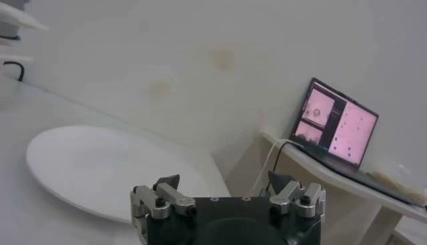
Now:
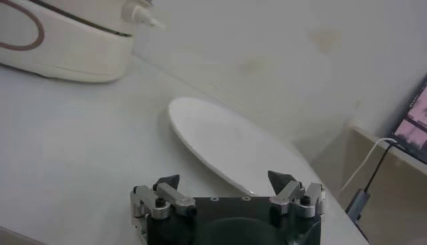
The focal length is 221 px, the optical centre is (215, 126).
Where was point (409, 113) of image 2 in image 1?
[303, 115]
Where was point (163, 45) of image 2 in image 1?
[62, 73]
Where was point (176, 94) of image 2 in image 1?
[70, 121]
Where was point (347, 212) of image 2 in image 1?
hidden
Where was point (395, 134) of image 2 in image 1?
[295, 134]
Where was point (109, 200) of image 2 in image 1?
out of view
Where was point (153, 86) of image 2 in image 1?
[38, 116]
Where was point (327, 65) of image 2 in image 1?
[228, 80]
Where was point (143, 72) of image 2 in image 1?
[32, 102]
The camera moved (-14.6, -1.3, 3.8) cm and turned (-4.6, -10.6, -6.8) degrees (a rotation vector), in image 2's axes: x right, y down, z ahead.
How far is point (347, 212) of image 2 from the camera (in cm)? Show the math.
Same point in image 1: hidden, so can't triangulate
Depth: about 53.2 cm
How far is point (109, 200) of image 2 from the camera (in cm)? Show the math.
Same point in image 1: out of view, so can't triangulate
Depth: about 18.0 cm
